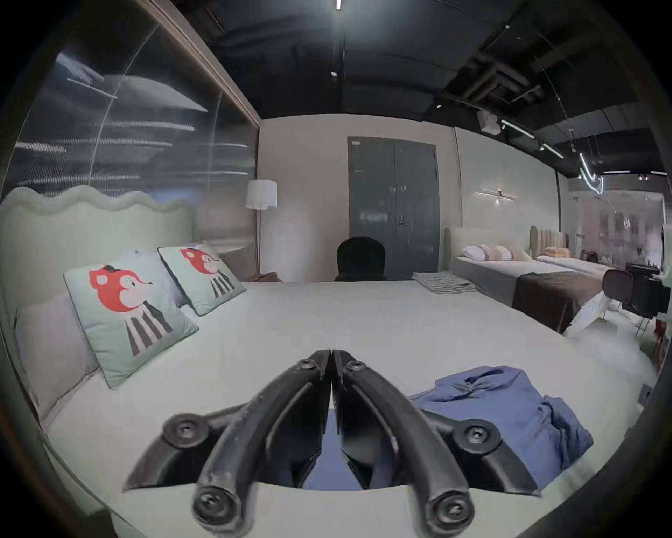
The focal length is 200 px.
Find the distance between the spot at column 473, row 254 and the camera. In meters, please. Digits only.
2.38
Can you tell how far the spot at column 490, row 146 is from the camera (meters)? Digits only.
2.51
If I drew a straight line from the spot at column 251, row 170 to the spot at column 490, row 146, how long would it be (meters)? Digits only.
4.18
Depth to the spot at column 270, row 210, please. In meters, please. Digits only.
2.67
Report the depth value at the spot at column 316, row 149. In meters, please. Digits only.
2.57
